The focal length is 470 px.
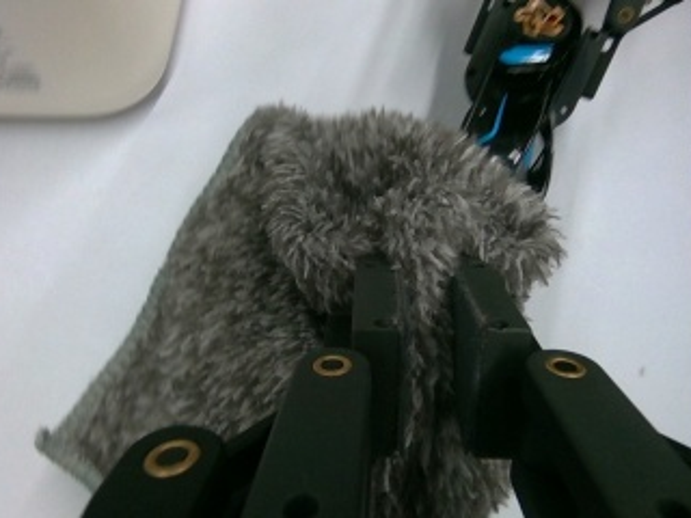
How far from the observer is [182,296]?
129 millimetres

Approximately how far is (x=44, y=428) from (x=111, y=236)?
7.3cm

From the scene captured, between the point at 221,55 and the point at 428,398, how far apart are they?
200mm

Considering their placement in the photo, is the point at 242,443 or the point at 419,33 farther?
the point at 419,33

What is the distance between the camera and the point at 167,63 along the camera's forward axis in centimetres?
22.5

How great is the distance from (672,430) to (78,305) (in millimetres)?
226

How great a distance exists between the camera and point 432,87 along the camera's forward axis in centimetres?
22.2

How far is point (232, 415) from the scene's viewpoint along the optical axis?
10.8cm

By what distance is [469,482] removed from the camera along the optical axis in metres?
0.09

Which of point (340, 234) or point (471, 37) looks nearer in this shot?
point (340, 234)

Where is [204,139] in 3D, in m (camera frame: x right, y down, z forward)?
(-0.062, -0.053, 0.211)

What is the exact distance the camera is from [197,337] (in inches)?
4.82

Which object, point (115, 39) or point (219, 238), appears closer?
point (219, 238)

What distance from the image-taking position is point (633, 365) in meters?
0.17

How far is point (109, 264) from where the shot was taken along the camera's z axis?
189 millimetres

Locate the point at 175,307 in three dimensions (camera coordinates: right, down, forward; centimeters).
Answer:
(-4.5, 1.3, 12.9)

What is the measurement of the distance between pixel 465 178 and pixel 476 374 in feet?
0.17

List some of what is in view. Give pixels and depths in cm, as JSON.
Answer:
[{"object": "white bin", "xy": [39, 55], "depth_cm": 16.8}]
